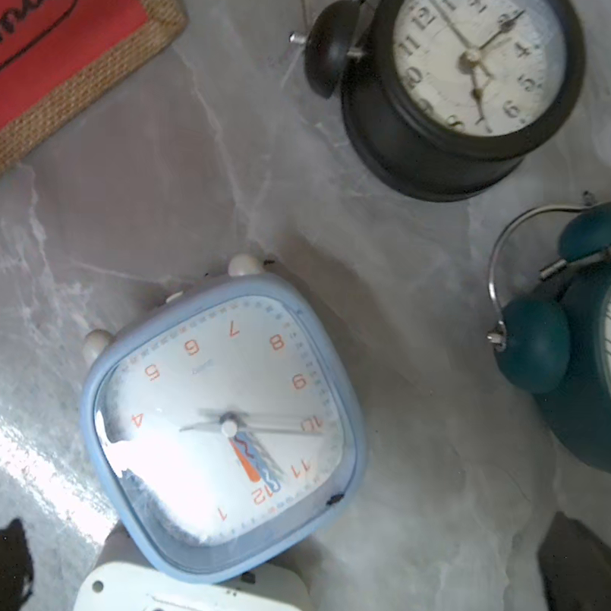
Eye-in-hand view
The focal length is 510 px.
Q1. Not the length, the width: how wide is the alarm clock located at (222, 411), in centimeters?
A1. 9.2 cm.

